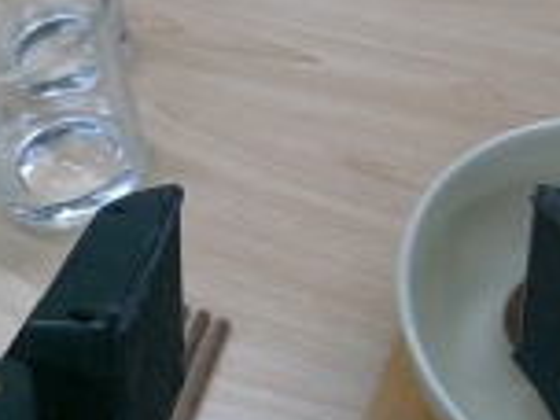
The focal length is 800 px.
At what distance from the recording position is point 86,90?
275 millimetres

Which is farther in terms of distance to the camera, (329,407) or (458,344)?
(329,407)

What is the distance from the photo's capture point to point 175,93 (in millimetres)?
363

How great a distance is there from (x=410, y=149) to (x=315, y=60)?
0.228 feet

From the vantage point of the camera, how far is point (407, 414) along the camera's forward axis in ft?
0.836

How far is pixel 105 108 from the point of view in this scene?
28.8 cm

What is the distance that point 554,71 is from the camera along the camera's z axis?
34.9 cm

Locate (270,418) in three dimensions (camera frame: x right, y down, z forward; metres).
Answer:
(-0.003, 0.068, 0.263)

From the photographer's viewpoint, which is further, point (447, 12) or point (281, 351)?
point (447, 12)

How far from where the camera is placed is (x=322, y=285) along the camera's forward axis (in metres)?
0.292

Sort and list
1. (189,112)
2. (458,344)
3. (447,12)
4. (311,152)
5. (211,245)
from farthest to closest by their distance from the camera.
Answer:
(447,12) > (189,112) > (311,152) > (211,245) > (458,344)

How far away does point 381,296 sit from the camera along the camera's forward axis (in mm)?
287

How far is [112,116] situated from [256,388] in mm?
111

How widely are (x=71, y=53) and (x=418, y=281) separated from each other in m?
0.133

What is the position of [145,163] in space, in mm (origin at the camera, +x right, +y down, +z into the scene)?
(-57, -20, 339)

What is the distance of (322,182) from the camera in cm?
32.2

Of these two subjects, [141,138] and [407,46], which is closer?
[141,138]

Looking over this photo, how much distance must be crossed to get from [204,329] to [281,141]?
93 millimetres

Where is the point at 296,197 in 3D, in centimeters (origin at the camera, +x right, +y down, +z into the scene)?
(0.7, -0.5, 31.9)

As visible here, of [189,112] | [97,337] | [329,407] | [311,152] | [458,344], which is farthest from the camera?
[189,112]

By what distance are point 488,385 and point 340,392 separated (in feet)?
0.156

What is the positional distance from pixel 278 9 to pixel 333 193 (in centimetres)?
12.2

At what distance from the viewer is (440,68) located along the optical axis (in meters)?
0.357
